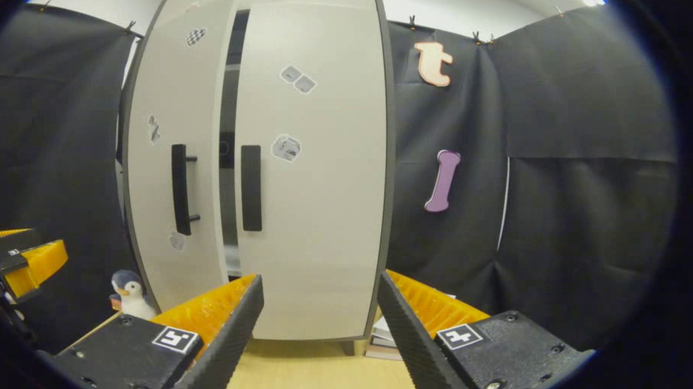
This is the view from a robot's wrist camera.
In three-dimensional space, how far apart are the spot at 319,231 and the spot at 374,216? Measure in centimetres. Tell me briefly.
The 3D distance between the spot at 319,231 and the spot at 374,216 comes to 9.4 centimeters.
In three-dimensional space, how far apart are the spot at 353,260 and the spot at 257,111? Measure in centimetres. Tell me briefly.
The 3D distance between the spot at 353,260 and the spot at 257,111 comes to 31.9 centimeters.
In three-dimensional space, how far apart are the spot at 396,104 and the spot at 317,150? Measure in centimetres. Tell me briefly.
The 3D distance between the spot at 396,104 and the spot at 317,150 comes to 74.0 centimeters.
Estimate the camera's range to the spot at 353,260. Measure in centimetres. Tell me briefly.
The camera sees the spot at 353,260 at a depth of 40.7 centimeters.
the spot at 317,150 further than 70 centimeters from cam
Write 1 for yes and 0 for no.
0
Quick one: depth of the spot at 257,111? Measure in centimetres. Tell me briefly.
From the lens, the spot at 257,111 is about 33.2 centimeters away.
